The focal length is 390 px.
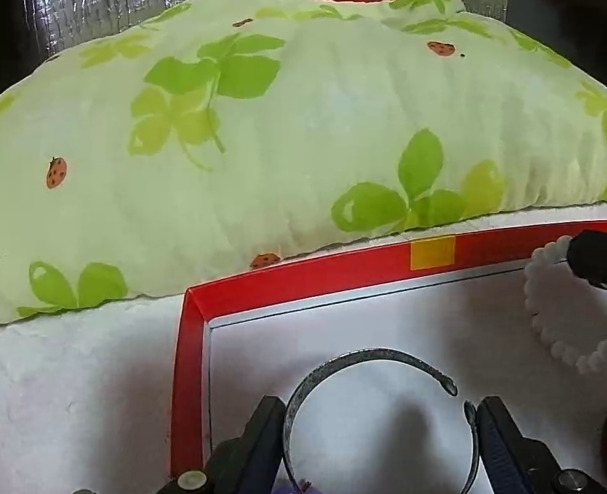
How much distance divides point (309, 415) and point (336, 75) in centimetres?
18.9

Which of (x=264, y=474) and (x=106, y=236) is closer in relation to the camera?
(x=264, y=474)

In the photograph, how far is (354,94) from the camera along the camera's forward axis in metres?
0.22

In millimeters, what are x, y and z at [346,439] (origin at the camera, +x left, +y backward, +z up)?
(-15, -143, -77)

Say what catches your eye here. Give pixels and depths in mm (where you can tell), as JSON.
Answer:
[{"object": "dark metal cuff bangle", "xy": [372, 356]}, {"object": "red-rimmed tray", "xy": [315, 281], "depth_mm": 195}, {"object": "green leaf-print pillow", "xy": [283, 122], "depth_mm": 219}]

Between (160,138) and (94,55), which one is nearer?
(160,138)

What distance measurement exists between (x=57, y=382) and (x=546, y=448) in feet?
0.80

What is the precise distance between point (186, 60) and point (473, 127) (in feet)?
0.65

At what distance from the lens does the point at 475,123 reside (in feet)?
0.72

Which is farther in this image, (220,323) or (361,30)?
(361,30)

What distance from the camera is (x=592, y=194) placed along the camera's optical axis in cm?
24.5

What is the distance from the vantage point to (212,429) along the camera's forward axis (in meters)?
0.15

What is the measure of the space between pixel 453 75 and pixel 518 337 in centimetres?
16.4

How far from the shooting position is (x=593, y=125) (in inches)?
8.93

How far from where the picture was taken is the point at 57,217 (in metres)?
0.21

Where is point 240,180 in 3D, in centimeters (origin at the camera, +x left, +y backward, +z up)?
(3.6, -21.8, 3.7)

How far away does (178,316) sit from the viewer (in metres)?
0.22

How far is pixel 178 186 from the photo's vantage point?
215mm
